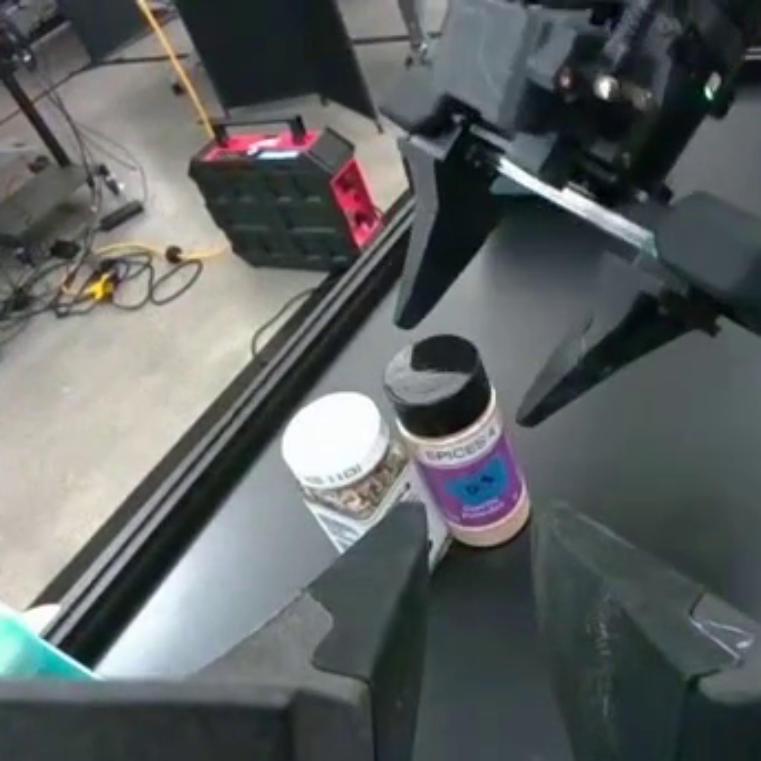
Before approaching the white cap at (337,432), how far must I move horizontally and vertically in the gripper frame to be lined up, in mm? left: 44 and down: 59
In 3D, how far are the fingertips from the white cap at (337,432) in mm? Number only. 200
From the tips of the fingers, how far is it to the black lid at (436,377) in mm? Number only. 196
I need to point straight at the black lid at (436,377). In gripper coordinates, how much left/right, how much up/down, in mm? left: 2 and down: 37
